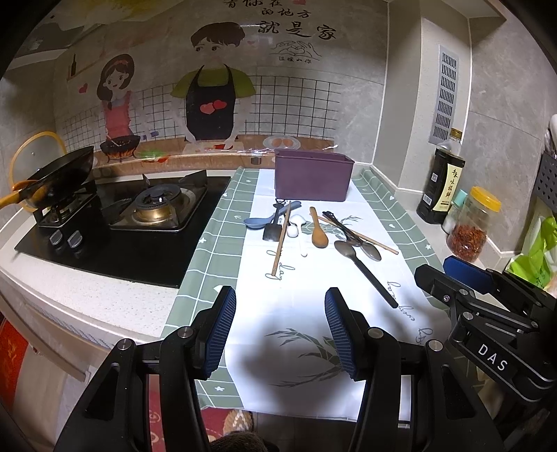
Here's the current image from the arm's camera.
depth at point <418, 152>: 44.8 centimetres
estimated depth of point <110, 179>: 63.0 centimetres
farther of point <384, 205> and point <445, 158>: Point <384, 205>
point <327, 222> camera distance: 44.6 centimetres
